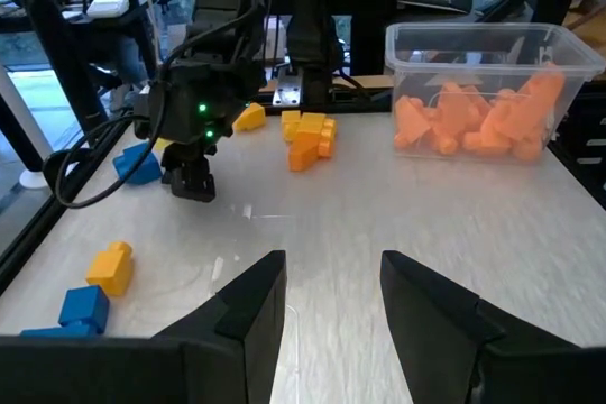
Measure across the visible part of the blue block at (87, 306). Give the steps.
True size ≈ 4.0 cm
Endpoints: (65, 302), (107, 311)
Size in the image = √((107 − 65)² + (311 − 302)²) = 43 px
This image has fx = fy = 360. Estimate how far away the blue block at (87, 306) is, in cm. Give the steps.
Distance = focal length × true size / size in the image = 360 × 4.0 / 43 = 33.5 cm
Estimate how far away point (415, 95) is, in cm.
49.3
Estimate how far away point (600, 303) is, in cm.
35.3
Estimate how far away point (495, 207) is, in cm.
46.4
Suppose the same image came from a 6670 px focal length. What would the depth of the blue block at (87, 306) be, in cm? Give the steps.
Distance = focal length × true size / size in the image = 6670 × 4.0 / 43 = 620.5 cm
